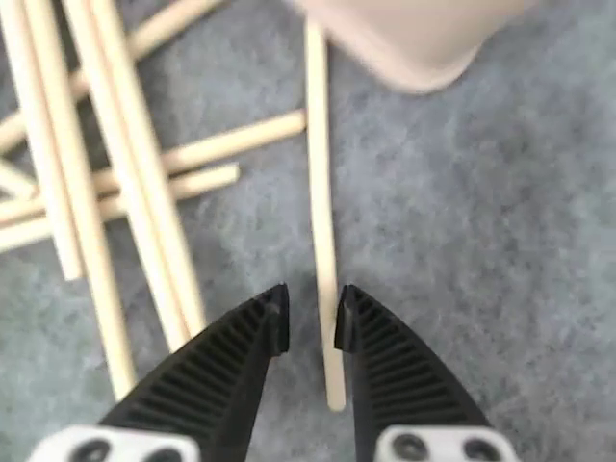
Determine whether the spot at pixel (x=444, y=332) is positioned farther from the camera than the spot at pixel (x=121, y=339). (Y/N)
Y
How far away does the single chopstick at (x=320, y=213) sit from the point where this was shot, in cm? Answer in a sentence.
From the viewpoint of this photo, the single chopstick at (x=320, y=213) is 12.7cm away.
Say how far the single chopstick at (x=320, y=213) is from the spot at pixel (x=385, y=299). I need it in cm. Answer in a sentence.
distance from the single chopstick at (x=320, y=213) to the spot at pixel (x=385, y=299) is roughly 3.5cm
